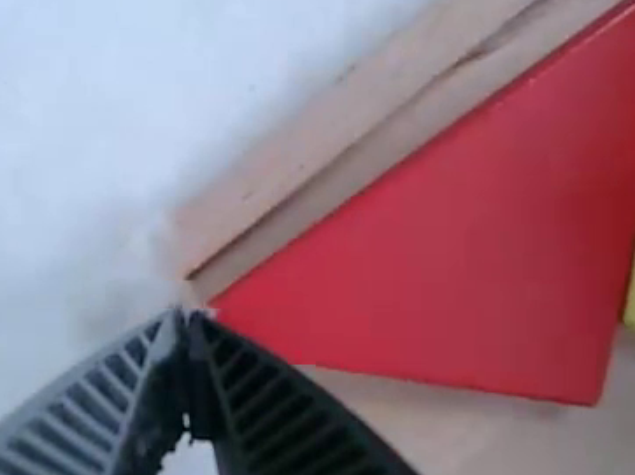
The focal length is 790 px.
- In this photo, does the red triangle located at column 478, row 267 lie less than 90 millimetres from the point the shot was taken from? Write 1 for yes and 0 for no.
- 0
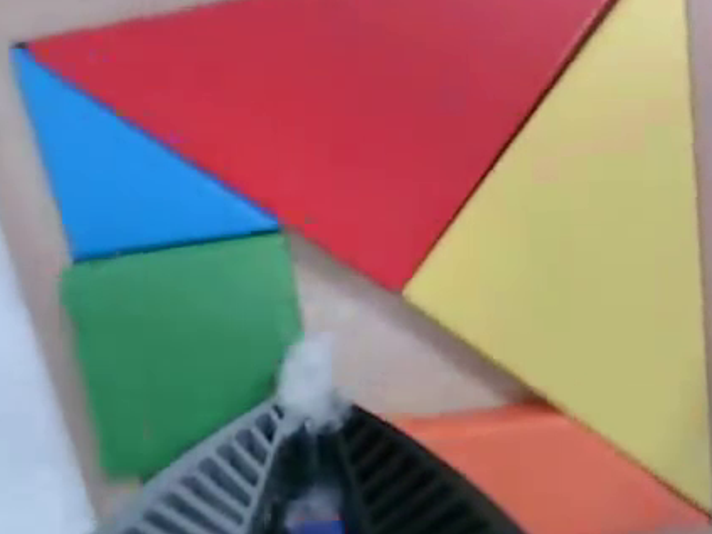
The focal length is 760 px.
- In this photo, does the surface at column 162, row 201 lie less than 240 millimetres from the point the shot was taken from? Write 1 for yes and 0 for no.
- 1
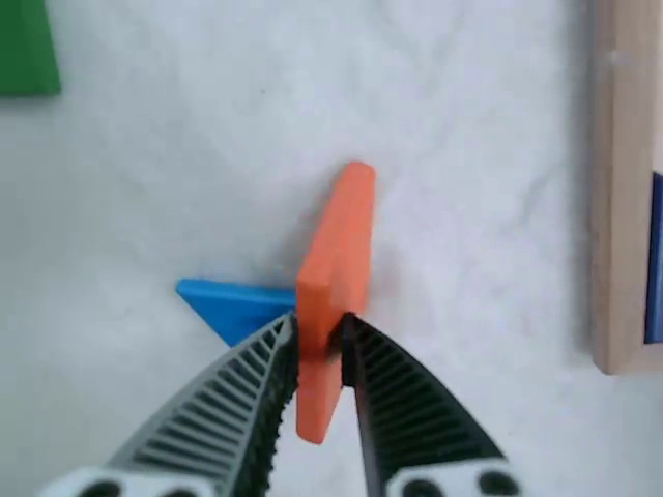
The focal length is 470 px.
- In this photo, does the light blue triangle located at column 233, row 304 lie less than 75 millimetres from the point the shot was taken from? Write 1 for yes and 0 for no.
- 0
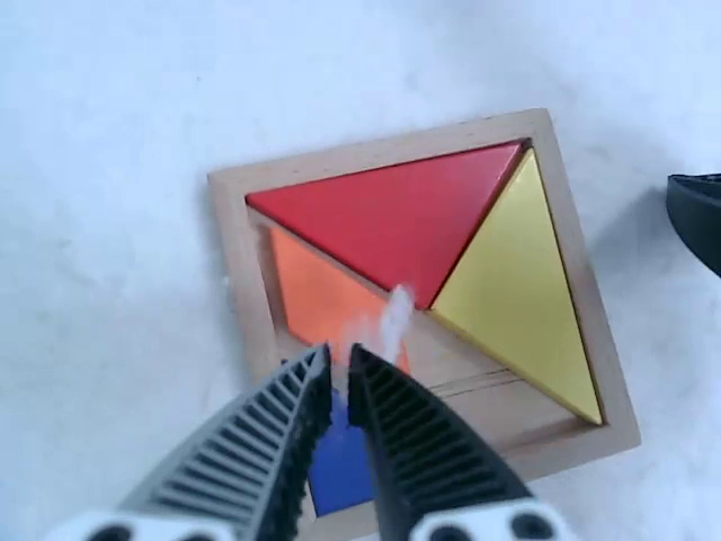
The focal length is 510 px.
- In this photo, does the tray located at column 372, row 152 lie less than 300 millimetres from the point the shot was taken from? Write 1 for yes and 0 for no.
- 1
